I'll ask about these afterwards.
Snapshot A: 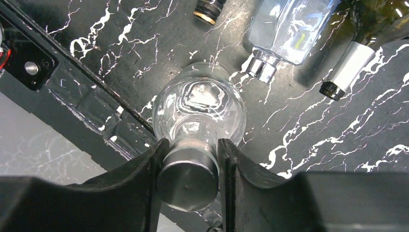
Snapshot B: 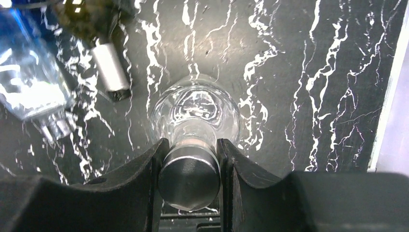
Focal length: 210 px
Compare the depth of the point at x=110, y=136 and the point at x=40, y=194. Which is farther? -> the point at x=110, y=136
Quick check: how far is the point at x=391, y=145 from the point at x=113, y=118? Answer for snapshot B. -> 49.9 cm
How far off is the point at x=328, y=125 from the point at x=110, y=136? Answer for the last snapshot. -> 37.3 cm
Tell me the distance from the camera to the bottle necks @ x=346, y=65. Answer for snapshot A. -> 25.1 cm
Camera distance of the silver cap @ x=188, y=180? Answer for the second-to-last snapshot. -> 10.8 cm
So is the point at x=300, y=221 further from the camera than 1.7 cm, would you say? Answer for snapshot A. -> yes
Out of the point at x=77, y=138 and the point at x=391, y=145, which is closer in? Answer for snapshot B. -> the point at x=77, y=138
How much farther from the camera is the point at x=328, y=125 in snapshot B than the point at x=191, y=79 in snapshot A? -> 18.5 cm
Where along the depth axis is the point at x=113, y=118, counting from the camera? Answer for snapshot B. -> 33.1 cm
